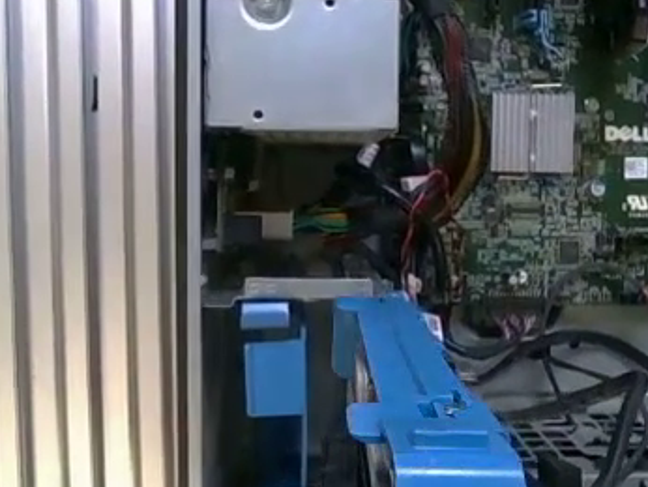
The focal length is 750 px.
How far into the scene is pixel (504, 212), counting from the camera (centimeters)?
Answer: 40.2 centimeters
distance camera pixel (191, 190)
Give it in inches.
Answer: 9.7 inches
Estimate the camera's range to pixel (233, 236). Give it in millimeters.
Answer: 271 millimeters
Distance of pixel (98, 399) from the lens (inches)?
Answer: 15.8 inches
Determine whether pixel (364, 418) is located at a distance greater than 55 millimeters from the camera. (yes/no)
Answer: Yes
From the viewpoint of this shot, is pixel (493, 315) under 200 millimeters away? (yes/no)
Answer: No
